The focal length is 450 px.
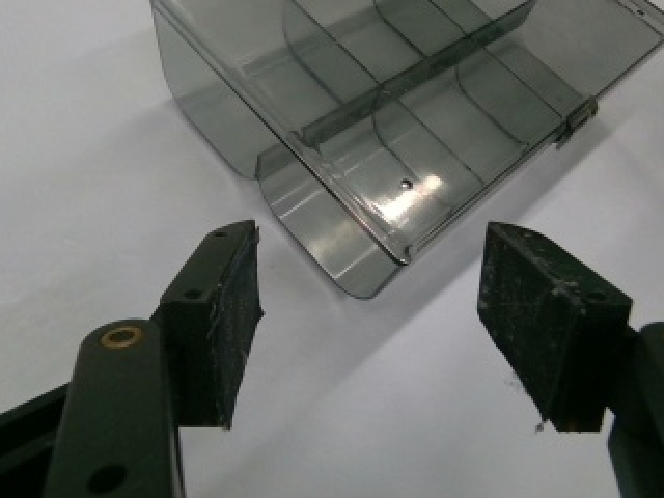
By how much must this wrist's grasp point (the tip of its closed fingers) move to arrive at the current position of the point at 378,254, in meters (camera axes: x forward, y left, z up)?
(0.013, -0.004, 0.005)

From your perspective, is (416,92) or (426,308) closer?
(426,308)

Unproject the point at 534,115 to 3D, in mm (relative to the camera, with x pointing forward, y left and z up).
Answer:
(218, -98, 65)

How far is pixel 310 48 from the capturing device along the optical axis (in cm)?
19.5

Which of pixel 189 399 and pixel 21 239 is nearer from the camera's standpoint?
pixel 189 399

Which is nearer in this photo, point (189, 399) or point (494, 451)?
point (189, 399)

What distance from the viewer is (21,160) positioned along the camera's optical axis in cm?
15.3

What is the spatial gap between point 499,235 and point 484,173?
11.2cm

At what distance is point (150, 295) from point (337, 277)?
2.42 inches

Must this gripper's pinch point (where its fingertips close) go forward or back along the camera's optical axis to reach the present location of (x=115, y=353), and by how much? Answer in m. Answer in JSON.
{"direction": "back", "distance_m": 0.049}

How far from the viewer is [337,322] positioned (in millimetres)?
152

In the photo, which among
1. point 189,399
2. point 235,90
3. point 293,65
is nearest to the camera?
point 189,399

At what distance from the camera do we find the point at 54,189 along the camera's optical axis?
0.495ft

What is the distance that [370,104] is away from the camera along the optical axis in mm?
178

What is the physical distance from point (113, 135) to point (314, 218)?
8.1 centimetres

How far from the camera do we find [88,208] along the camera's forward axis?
15.1 cm

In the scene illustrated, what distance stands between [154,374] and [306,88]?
16.0 cm

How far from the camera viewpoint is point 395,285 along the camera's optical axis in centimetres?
16.4

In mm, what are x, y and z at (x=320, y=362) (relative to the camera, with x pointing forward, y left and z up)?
(145, 4, -37)

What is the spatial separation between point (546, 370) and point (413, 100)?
157mm

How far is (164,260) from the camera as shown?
0.15 meters

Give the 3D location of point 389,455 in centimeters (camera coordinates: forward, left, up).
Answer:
(13.8, -1.7, -6.3)

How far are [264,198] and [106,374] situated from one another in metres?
0.11

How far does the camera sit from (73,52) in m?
0.18

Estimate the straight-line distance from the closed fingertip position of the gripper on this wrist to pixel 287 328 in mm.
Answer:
46

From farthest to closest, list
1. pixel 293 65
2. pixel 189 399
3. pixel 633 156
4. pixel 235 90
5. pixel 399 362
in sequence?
pixel 633 156 → pixel 293 65 → pixel 399 362 → pixel 235 90 → pixel 189 399

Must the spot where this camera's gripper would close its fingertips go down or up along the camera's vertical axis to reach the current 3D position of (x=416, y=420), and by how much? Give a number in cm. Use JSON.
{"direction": "down", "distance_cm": 4.9}
